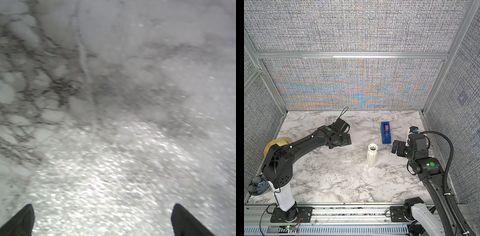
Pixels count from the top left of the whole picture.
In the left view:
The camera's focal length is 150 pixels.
gripper advance needed to reach the bubble wrap seen at column 112, row 153: 8.2 centimetres
lateral gap from the jaws to the bubble wrap seen at column 112, row 153: right by 1.6 centimetres
